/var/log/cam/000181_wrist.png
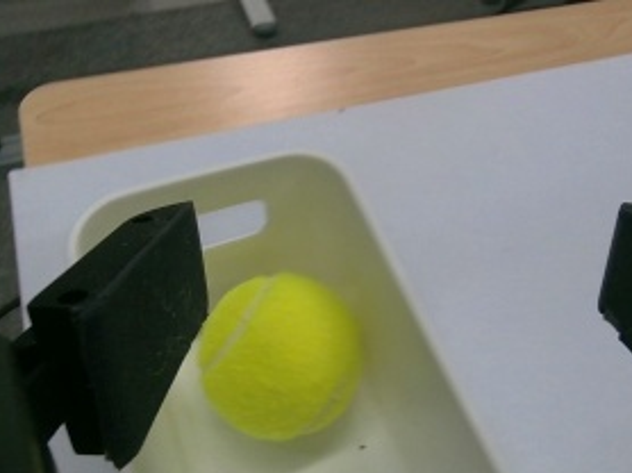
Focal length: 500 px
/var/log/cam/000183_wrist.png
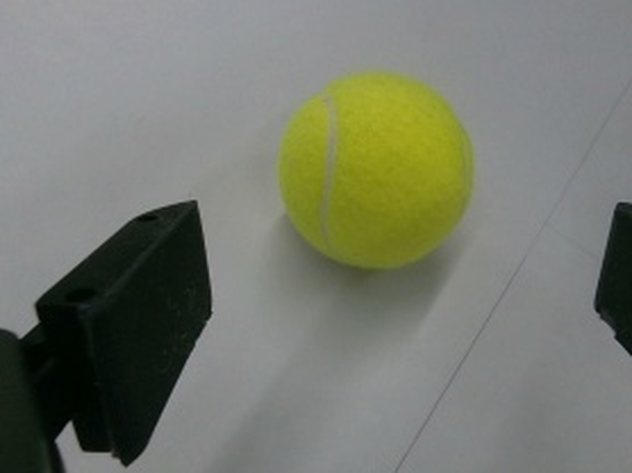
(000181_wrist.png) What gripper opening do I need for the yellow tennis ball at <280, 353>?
Around 0.063 meters.
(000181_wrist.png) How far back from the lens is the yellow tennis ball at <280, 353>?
Around 0.181 meters.
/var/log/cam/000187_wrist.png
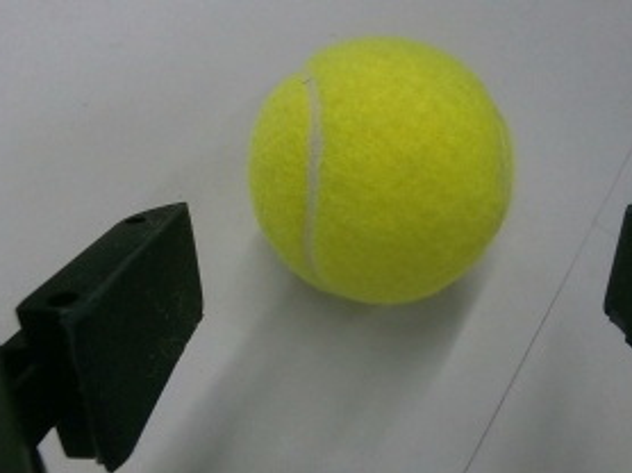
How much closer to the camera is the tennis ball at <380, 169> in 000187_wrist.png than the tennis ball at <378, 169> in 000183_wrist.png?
0.045 meters.
